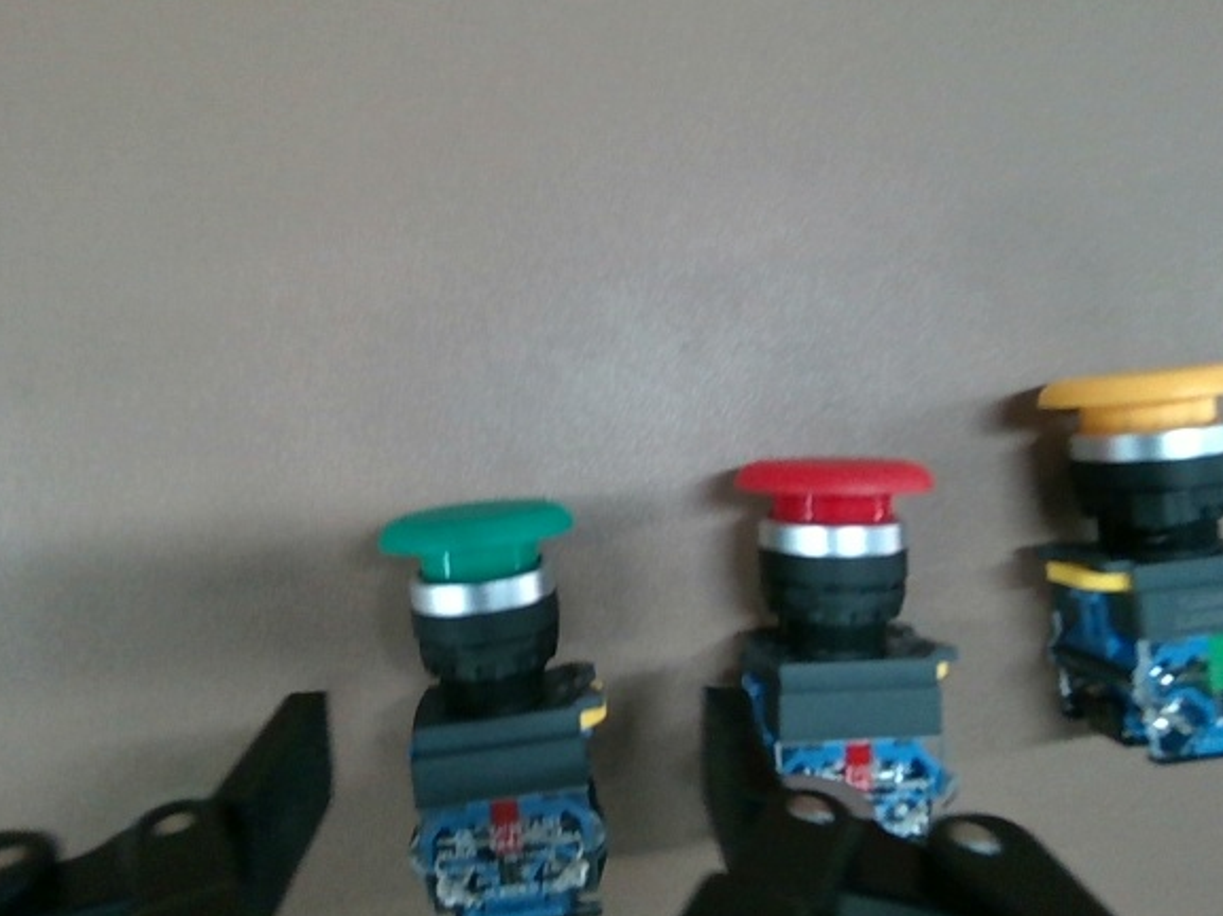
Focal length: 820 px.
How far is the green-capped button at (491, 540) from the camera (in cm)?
15.4
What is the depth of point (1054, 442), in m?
0.188
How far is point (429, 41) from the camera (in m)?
0.185
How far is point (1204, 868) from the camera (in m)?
0.184
